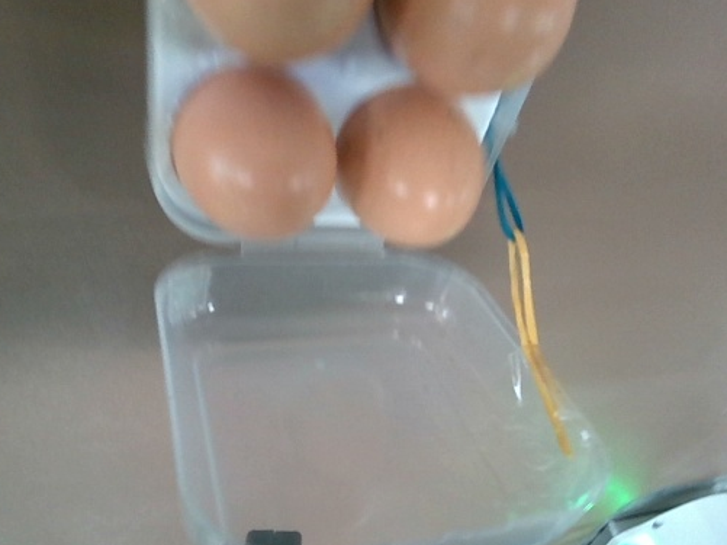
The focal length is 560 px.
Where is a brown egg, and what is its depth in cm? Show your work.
Location: (463, 44)
Opposite edges: (392, 46), (560, 46)
Span in pixels = 560 - 392 = 168 px
Real span: about 3.8 cm
Distance from the camera = focal length * real span / span in pixels = 560 * 3.8 / 168 = 12.7 cm
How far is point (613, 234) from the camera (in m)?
0.269
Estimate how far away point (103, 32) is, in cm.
15.4
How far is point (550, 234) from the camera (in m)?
0.257
